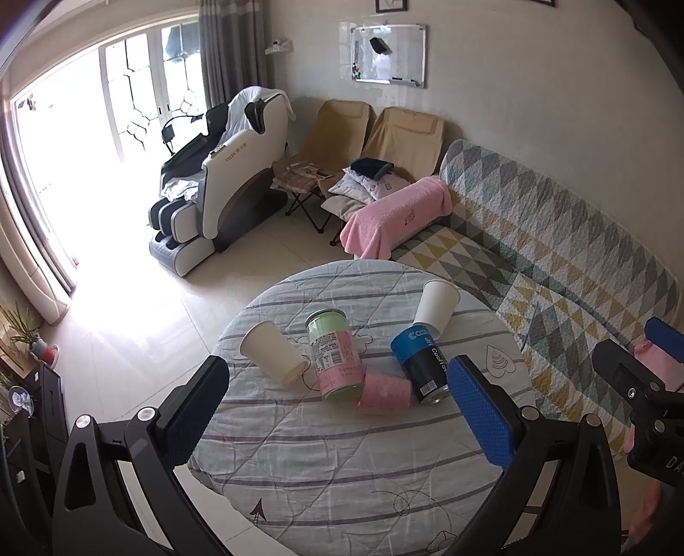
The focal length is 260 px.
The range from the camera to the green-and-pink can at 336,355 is 344 mm.
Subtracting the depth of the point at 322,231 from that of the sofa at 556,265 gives -966 mm.
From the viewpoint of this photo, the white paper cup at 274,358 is 352 mm away.
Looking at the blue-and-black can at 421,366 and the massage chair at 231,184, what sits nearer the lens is the blue-and-black can.
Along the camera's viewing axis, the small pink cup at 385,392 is 312 mm out.
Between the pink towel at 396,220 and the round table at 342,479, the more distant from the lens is the pink towel.
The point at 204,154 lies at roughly 1757 mm from the camera.
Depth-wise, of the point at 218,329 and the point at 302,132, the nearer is the point at 218,329.
